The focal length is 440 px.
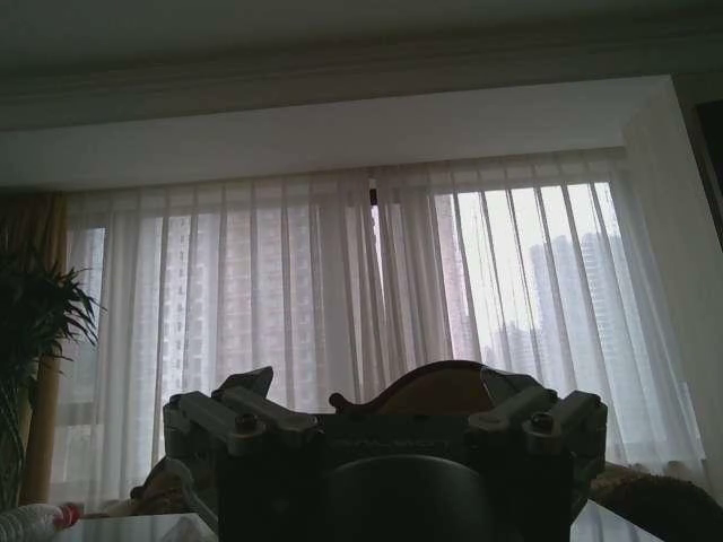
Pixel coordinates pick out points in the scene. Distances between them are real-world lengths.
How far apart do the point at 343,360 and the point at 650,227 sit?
1730 mm

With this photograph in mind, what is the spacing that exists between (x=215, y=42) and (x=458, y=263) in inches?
68.97

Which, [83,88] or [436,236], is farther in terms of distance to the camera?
[436,236]

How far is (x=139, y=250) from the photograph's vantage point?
2.796 m

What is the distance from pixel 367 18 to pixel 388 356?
1.716m

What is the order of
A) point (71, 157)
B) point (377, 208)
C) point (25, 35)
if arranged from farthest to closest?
point (377, 208), point (71, 157), point (25, 35)

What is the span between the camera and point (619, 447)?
93.70 inches

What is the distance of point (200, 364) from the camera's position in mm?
2581

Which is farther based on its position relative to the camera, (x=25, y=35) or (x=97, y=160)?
(x=97, y=160)

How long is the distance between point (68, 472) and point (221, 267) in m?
1.447

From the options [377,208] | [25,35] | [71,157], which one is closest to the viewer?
[25,35]

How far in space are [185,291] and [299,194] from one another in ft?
3.055

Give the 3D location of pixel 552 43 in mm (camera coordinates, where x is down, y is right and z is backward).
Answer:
(-1034, 879, -1965)

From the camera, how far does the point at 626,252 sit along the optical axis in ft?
8.796

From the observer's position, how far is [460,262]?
271.0cm

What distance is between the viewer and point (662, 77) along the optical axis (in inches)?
76.47

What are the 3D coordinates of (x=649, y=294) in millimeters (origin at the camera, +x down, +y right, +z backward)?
(122, 1736, -2606)

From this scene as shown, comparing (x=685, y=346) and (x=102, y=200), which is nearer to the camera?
(x=685, y=346)

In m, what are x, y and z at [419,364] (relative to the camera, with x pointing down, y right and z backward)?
(0.522, 0.362, -2.549)

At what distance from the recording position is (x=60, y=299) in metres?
2.038

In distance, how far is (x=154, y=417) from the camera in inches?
98.27

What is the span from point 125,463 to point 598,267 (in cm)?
298.2

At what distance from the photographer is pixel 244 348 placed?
2.596 metres
